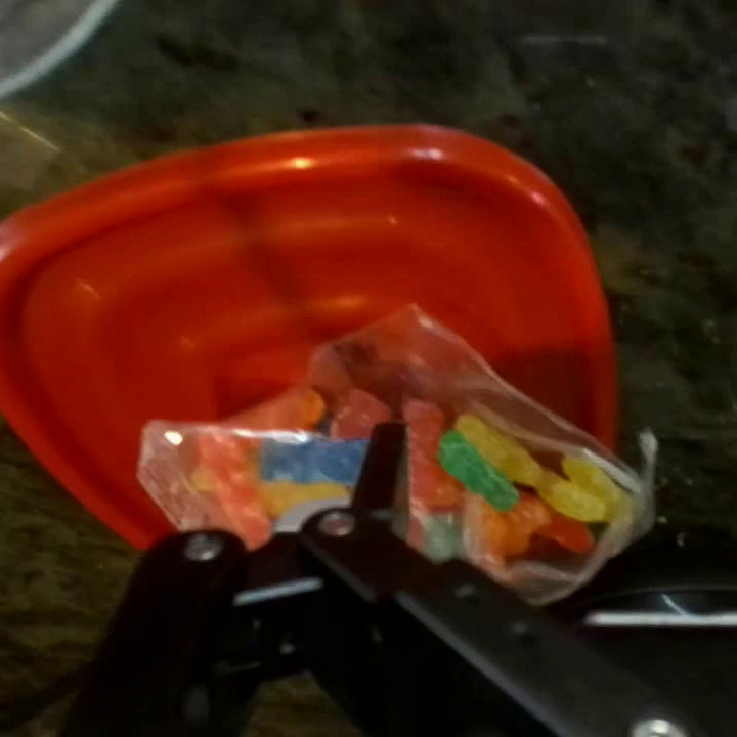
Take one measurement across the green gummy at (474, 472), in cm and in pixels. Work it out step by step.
Physical span ≈ 2.7 cm
Edge pixels: (441, 439), (510, 508)
Apparent span = √((510 − 441)² + (508 − 439)²) = 98 px
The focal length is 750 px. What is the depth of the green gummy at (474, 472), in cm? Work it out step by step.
Distance = focal length × physical span ÷ apparent span = 750 × 2.7 ÷ 98 = 20.7 cm
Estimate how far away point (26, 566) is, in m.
0.283
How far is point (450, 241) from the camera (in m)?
0.178
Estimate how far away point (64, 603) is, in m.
0.300
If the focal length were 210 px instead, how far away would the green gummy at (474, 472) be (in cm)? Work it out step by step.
Distance = focal length × physical span ÷ apparent span = 210 × 2.7 ÷ 98 = 5.8 cm
